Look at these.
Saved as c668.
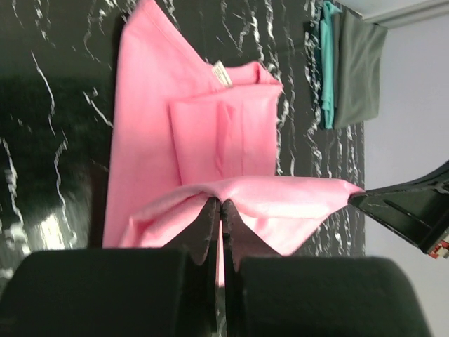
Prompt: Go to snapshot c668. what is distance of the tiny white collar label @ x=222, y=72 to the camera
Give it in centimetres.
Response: 30.0 centimeters

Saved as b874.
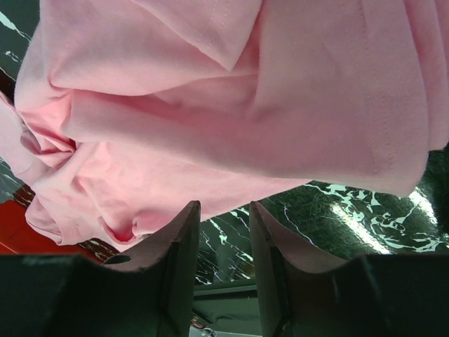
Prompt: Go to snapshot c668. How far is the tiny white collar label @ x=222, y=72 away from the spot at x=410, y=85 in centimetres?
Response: 54.8 centimeters

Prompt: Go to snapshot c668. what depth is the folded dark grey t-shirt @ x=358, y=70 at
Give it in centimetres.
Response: 53.0 centimeters

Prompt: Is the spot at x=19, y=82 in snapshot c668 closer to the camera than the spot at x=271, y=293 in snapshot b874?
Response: no

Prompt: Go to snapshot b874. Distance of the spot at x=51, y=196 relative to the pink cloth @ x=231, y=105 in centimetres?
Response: 29.0 centimeters

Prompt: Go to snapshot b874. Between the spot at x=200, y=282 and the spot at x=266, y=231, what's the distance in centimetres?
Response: 39.8 centimeters

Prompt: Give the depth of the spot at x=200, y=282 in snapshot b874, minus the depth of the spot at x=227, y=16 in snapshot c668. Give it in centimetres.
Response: 15.2 centimeters

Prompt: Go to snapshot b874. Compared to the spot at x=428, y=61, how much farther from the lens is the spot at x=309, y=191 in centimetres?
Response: 10.3 centimeters

